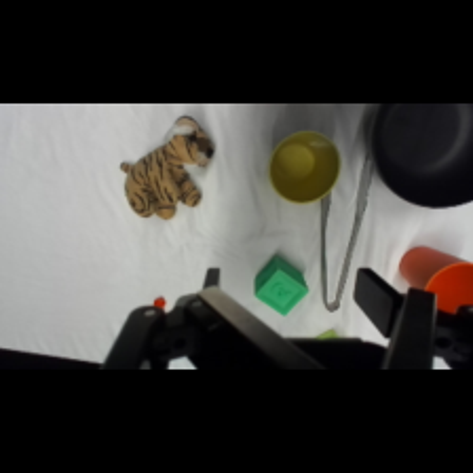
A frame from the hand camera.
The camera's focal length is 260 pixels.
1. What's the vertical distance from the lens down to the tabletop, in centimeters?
Around 37.8 cm
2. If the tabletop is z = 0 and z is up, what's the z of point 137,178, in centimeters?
Around 1.6 cm
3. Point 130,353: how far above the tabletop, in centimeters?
Around 31.6 cm
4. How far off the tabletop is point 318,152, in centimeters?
Around 1.6 cm
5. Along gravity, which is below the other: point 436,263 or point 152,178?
Point 152,178
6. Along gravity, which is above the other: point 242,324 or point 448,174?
Point 242,324
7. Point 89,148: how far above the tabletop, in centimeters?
Around 0.0 cm
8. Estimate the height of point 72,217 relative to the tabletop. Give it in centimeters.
Around 0.0 cm
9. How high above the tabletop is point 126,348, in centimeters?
Around 31.4 cm
